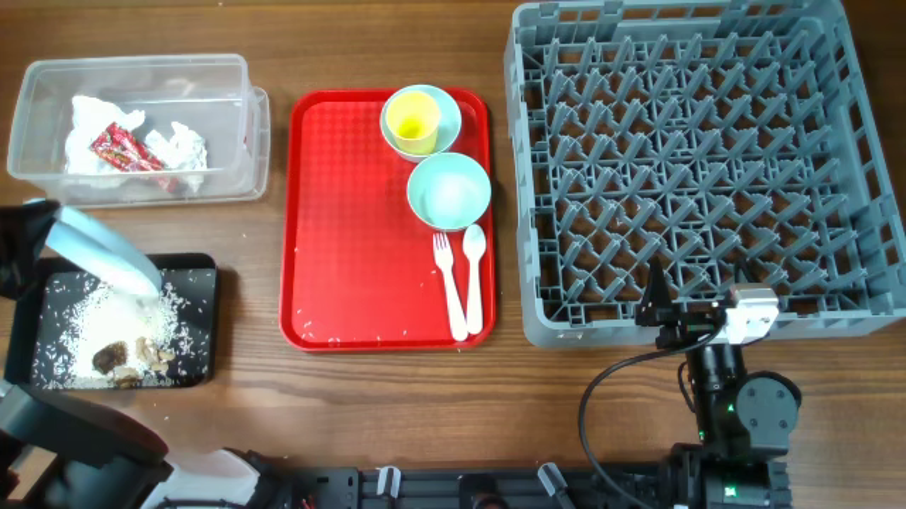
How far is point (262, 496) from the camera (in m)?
0.680
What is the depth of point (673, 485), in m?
0.706
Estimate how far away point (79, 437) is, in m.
0.419
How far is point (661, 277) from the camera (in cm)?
71.2
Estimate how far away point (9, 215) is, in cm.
66.8
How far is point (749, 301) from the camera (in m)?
0.744
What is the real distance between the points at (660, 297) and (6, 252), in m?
0.658
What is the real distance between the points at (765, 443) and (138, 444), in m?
0.513
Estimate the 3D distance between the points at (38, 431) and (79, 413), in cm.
2.6
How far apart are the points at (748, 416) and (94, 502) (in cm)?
53.0
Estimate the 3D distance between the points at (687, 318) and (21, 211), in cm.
70.7
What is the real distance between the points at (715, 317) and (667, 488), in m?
0.198
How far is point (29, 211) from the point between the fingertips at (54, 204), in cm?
2.7
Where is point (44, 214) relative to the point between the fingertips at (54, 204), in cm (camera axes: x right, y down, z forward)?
0.8, 1.3, -3.0
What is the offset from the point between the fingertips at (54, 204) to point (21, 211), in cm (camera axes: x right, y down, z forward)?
-1.7, 1.0, -2.8
